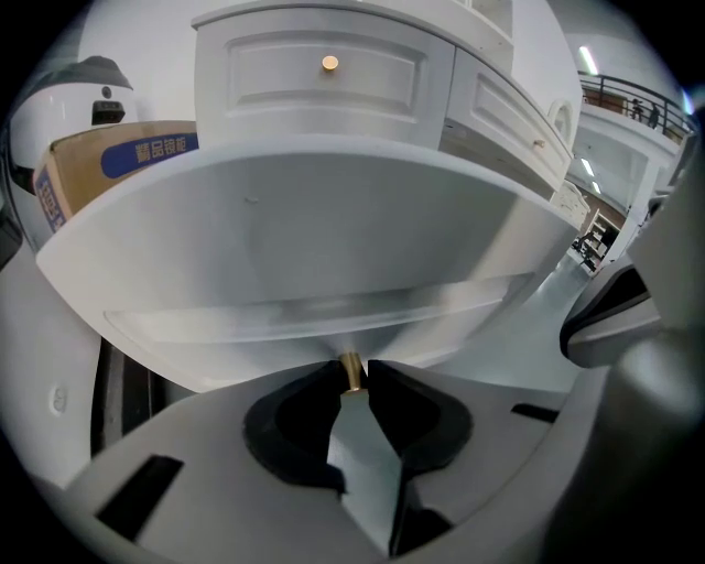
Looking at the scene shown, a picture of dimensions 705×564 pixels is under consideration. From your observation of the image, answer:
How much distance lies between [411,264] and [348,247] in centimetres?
3.1

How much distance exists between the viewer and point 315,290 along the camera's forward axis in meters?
0.07

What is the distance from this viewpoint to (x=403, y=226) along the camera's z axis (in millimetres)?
60

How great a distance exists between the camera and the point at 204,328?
71mm

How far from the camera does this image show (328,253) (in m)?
0.06

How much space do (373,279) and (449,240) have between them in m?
0.04

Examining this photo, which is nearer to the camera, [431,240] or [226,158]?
[226,158]

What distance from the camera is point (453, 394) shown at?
0.174ft

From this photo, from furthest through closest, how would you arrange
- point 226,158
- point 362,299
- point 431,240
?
1. point 362,299
2. point 431,240
3. point 226,158

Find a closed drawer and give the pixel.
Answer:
(320, 73)

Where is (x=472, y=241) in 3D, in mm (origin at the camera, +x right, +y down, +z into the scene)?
(60, -20, 72)

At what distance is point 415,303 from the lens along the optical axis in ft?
0.32

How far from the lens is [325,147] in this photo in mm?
40

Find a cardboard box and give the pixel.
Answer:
[111,165]

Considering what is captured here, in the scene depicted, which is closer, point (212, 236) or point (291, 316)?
point (212, 236)

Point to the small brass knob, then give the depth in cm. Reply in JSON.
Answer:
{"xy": [351, 367], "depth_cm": 10.0}

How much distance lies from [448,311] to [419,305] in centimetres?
2.9

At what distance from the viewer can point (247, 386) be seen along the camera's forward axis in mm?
62

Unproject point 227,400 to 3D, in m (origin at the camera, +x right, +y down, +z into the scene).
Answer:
(-0.051, 0.049, 0.050)

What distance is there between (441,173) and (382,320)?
0.262 feet
